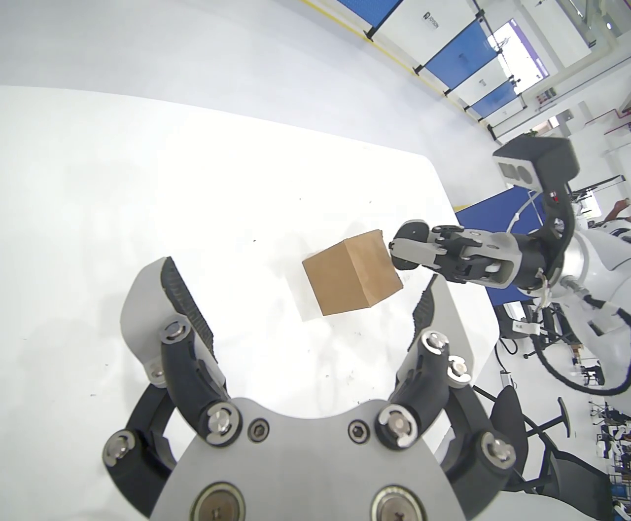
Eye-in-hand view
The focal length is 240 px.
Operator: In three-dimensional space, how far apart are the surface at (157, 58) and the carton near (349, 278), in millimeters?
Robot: 1483 mm.
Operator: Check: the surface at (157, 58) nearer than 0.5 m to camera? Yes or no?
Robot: No.
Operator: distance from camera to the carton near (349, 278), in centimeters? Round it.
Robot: 27 cm.
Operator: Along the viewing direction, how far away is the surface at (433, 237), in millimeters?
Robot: 259 mm.
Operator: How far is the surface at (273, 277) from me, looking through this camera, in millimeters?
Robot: 291 mm.
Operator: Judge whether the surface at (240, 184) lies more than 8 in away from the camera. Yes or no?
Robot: Yes.
